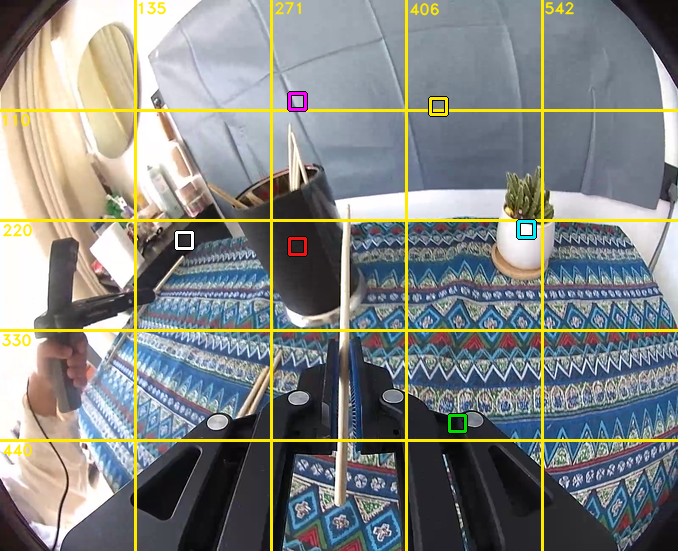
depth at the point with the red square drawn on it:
249 millimetres.
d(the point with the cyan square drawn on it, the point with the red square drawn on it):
243 millimetres.
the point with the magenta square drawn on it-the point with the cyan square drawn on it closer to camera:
The point with the cyan square drawn on it.
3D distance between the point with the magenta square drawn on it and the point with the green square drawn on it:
532 millimetres.
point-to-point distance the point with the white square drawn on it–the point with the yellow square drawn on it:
680 millimetres.
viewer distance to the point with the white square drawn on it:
622 millimetres.
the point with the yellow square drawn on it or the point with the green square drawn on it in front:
The point with the green square drawn on it.
